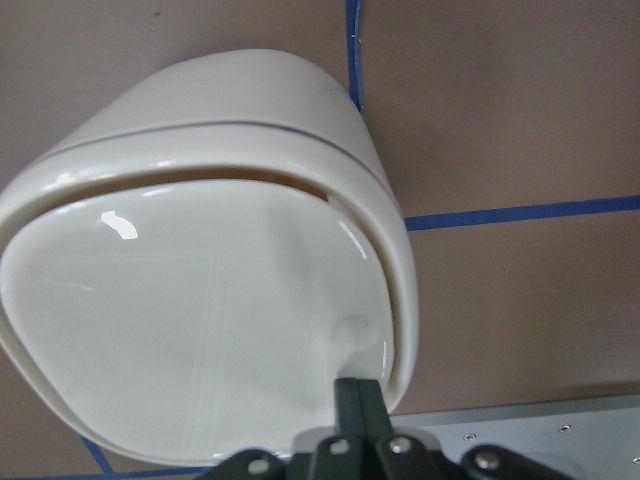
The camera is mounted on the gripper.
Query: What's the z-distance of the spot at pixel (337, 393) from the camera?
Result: 0.146 meters
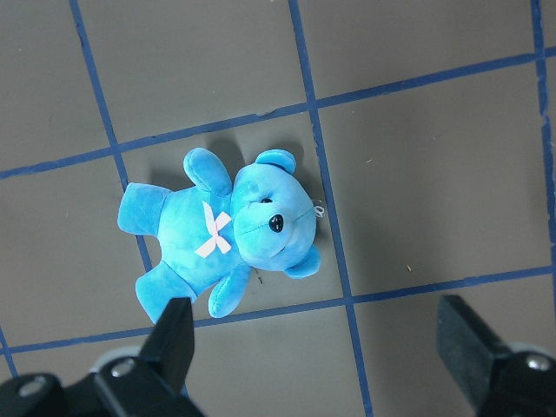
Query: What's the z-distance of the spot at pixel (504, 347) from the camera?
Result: 0.106 meters
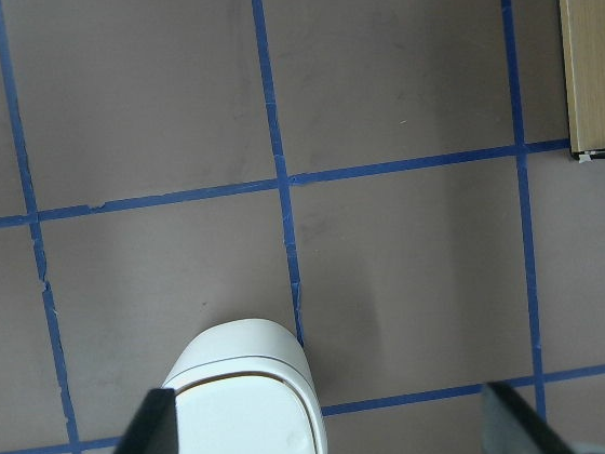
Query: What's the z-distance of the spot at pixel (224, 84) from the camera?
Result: 0.469 meters
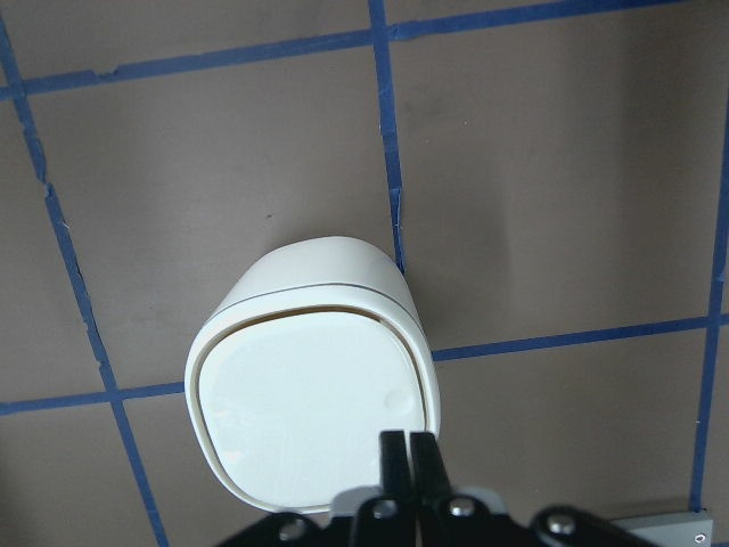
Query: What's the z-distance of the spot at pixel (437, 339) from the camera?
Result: 0.413 meters
